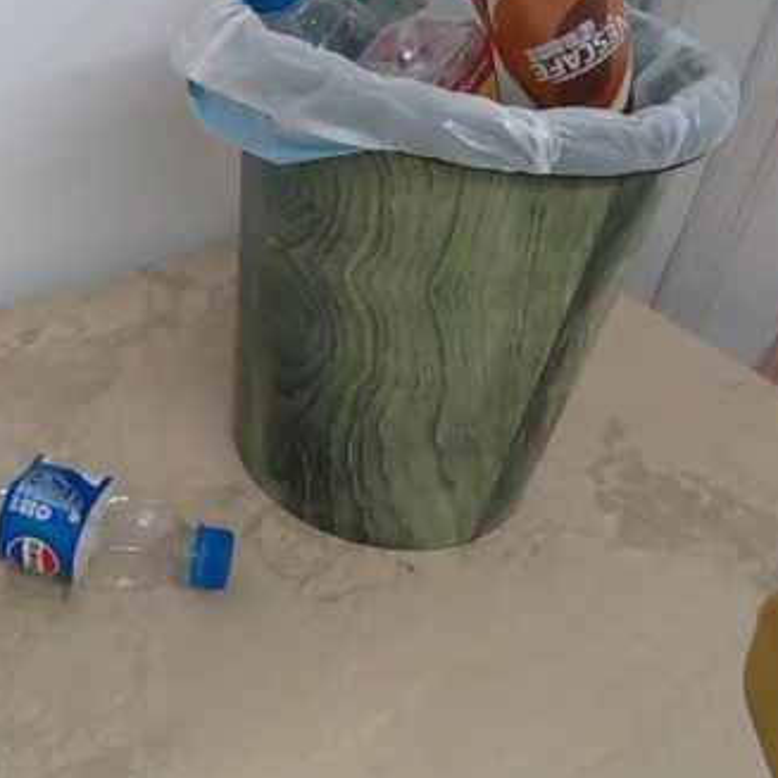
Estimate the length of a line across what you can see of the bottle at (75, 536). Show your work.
Physical span ≈ 5.4 cm
Opposite edges: (66, 581), (90, 474)
Apparent span = √((90 - 66)² + (581 - 474)²) = 110 px
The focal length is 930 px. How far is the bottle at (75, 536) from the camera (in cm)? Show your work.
Distance from the camera = focal length · physical span / apparent span = 930 · 5.4 / 110 = 45.7 cm
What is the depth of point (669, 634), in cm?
48.4
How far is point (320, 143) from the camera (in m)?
0.376
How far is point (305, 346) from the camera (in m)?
0.454
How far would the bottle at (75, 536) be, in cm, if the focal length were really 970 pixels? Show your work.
Distance from the camera = focal length · physical span / apparent span = 970 · 5.4 / 110 = 47.6 cm
